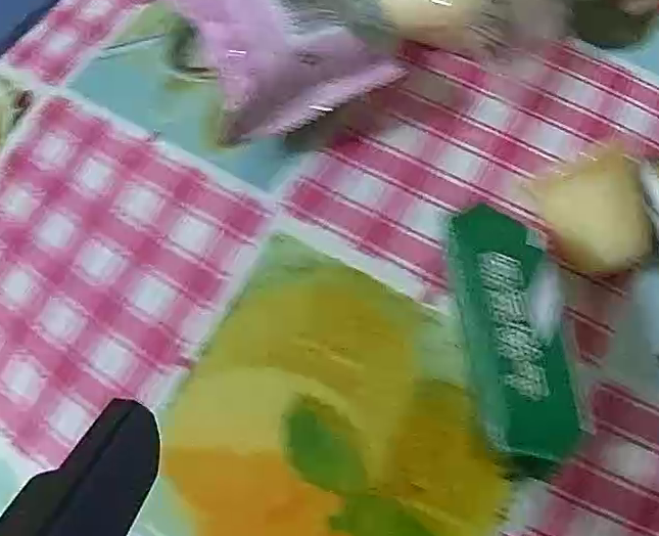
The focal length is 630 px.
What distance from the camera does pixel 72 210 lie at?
0.764 feet

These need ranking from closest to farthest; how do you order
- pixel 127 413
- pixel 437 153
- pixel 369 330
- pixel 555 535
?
1. pixel 127 413
2. pixel 555 535
3. pixel 369 330
4. pixel 437 153

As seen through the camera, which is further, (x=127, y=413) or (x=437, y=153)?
(x=437, y=153)

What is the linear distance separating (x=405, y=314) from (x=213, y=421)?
0.07 metres

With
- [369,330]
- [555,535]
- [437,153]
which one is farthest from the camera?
[437,153]

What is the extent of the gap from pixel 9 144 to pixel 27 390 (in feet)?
0.36

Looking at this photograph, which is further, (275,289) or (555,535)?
(275,289)

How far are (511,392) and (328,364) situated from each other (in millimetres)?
68

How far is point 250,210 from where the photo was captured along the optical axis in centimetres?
22.4

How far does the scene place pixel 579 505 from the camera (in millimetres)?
175

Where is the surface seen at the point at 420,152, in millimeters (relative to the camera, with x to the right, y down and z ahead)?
(33, -42, 227)

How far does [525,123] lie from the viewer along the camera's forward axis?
0.745 feet

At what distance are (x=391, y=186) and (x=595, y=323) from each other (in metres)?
0.09

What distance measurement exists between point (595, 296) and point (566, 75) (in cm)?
9.4

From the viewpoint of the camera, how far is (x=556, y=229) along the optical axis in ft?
0.63

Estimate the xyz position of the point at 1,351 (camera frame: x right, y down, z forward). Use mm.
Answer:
(-125, 32, 214)

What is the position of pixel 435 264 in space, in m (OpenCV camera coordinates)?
(0.036, -0.001, 0.210)

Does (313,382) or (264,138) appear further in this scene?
(264,138)

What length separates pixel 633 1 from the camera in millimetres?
240

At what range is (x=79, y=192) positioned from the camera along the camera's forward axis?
0.23 m

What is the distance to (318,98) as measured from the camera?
0.21 meters

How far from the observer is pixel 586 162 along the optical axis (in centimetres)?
17.4

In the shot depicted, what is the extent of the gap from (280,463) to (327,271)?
6.6 centimetres
